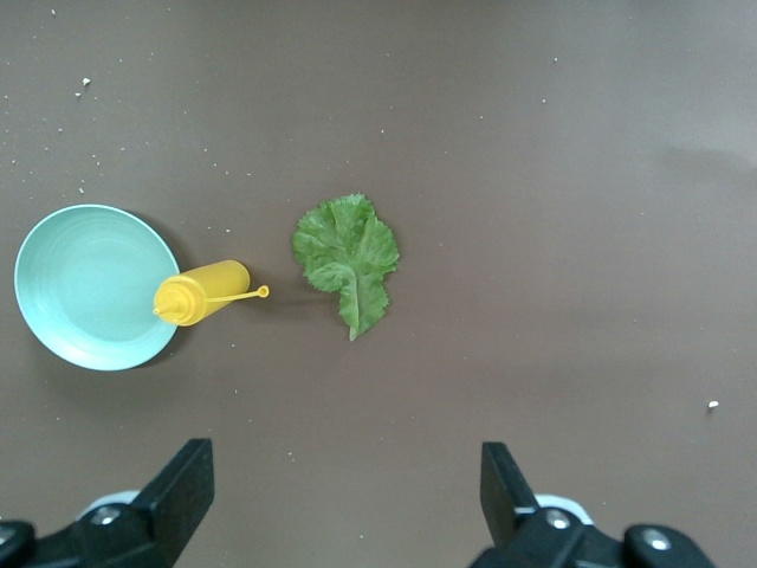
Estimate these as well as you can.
If this photo is mirrored horizontally, which side of the yellow squeeze bottle at (193, 295) will the leaf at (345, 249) be on, right or left?
Answer:
Left
Does a leftward nudge carry the yellow squeeze bottle at (193, 295) away from the centre or toward the centre of the image?
Answer:
Away from the centre
